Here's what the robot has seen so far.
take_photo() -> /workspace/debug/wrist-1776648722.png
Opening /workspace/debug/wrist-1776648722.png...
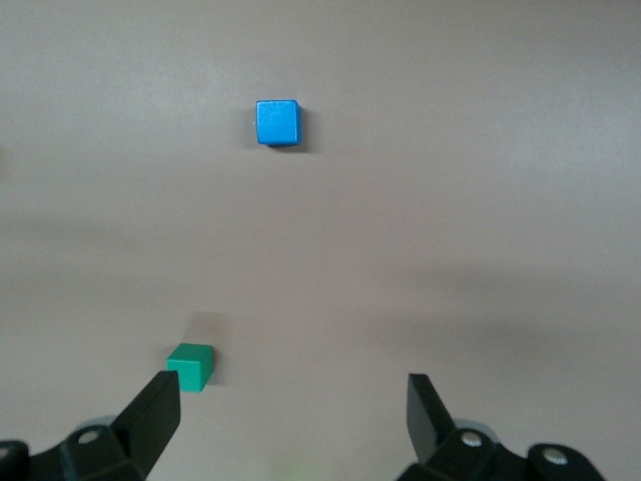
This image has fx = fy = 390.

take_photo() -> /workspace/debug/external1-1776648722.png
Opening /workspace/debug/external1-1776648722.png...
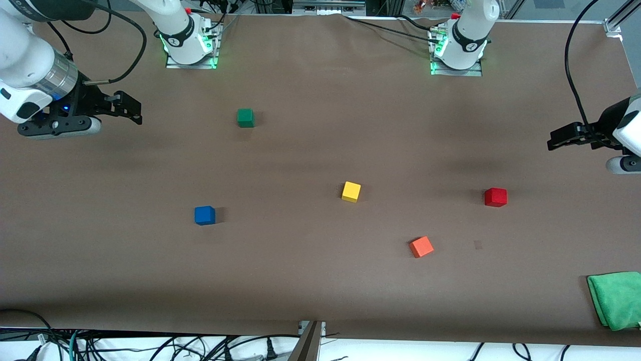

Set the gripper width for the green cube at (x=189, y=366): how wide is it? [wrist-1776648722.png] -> 6.5 cm
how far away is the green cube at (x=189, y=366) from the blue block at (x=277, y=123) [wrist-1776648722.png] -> 35.1 cm
